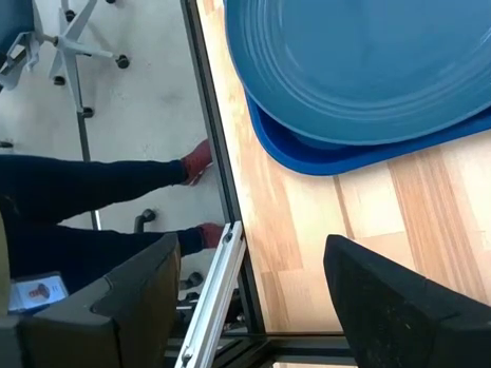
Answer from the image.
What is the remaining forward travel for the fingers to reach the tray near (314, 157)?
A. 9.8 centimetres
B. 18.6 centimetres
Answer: B.
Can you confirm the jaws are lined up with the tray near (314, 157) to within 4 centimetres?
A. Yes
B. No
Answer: B.
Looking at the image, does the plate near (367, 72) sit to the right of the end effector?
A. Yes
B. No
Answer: A.
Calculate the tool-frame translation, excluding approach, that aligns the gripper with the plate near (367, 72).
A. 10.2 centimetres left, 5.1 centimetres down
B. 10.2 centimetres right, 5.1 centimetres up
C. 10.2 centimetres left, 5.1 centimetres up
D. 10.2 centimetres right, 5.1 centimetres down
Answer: B.
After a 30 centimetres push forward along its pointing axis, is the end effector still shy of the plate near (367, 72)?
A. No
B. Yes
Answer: A.
